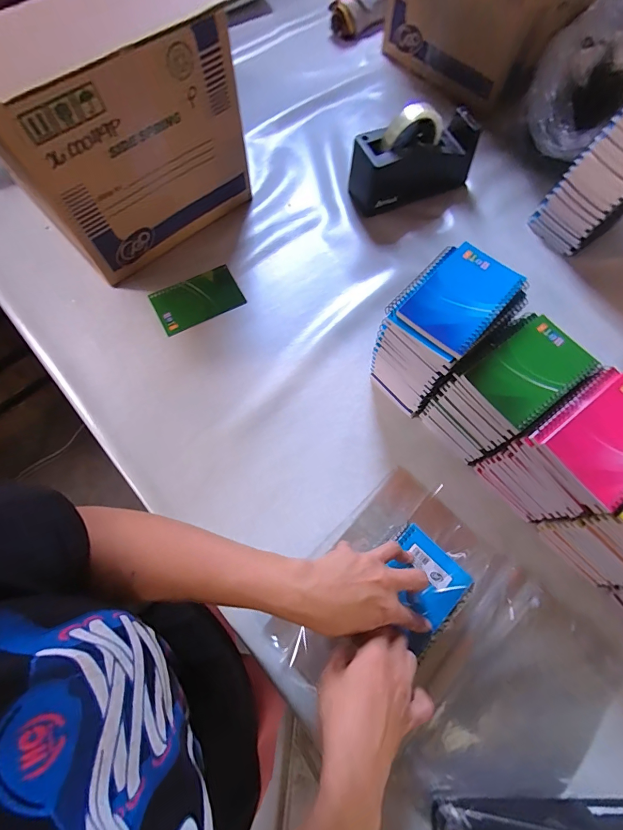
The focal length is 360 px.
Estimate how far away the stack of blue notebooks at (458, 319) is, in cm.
45.9
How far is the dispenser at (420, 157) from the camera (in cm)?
58.3
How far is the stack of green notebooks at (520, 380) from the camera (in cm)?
44.7
